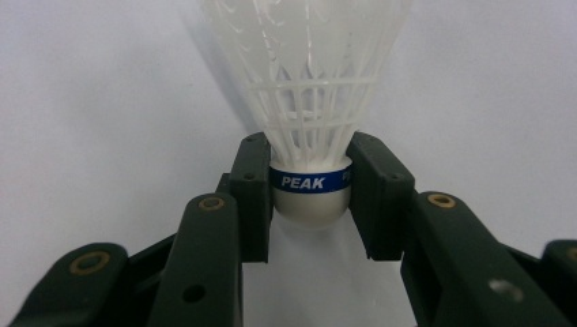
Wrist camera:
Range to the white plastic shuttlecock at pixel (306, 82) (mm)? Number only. 79
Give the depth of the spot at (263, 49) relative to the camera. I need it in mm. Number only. 78
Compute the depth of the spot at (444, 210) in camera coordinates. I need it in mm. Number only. 70
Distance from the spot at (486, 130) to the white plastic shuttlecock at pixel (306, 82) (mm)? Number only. 76
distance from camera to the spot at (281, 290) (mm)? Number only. 109
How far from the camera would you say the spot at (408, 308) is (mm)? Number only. 109
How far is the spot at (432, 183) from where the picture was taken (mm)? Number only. 109
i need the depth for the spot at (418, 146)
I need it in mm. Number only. 109
